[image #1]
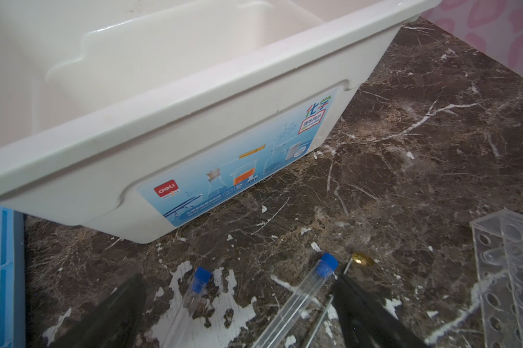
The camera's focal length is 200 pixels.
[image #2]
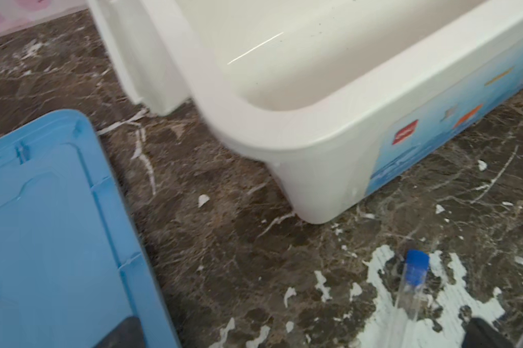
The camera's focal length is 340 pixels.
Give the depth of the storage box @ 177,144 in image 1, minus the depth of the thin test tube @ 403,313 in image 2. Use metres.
-0.113 metres
